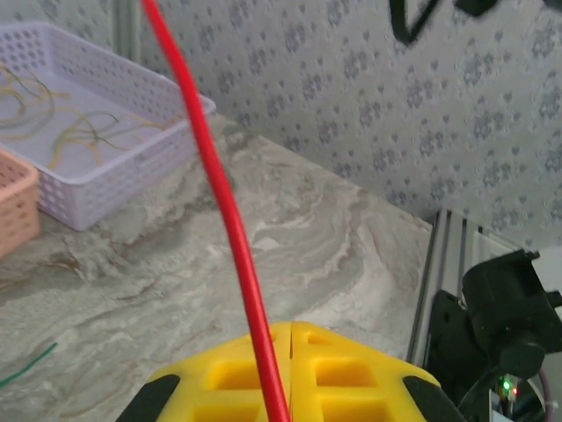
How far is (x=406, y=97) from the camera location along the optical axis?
562 millimetres

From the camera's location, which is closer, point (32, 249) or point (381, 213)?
point (32, 249)

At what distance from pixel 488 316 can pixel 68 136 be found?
554 millimetres

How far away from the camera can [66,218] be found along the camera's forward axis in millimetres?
371

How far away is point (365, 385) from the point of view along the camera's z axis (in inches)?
2.68

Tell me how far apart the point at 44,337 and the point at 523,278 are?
41.6 cm

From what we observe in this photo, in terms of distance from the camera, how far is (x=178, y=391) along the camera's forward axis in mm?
59

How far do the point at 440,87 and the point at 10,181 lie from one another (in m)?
0.575

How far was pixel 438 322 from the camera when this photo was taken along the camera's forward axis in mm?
415

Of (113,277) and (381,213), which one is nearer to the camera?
(113,277)

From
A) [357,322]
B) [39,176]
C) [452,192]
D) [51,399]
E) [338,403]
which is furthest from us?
[452,192]

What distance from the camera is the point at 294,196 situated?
0.534 meters

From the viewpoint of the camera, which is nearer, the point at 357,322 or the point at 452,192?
the point at 357,322

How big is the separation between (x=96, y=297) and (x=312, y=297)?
0.745 feet

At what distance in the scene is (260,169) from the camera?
561 mm

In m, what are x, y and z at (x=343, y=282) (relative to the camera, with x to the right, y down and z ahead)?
(0.078, 0.089, 0.432)

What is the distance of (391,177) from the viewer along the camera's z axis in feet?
2.110

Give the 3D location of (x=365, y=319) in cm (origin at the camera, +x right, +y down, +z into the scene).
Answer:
(9.8, 12.6, 40.0)

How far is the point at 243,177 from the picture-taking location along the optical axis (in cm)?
53.3

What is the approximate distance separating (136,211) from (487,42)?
52.8cm

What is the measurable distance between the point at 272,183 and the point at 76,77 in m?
0.383

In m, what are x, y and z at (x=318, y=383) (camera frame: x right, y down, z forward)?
(0.007, 0.034, 0.067)

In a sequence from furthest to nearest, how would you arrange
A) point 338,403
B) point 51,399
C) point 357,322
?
1. point 357,322
2. point 51,399
3. point 338,403
